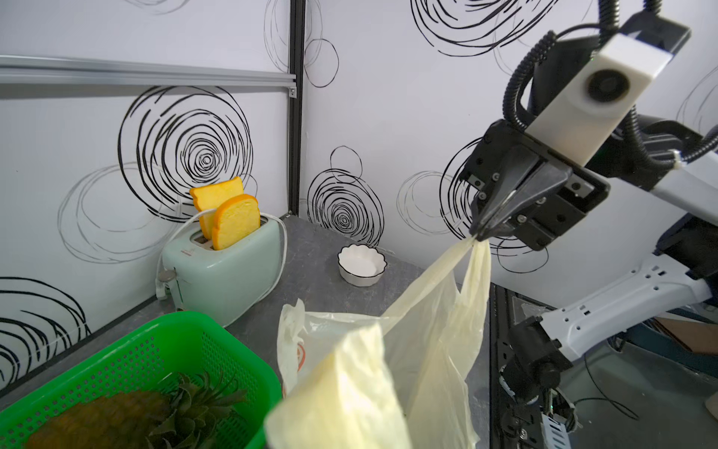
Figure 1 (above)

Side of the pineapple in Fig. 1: left.
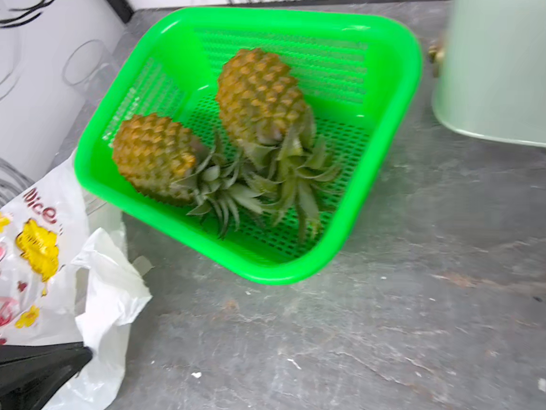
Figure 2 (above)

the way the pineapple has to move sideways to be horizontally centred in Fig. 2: right.
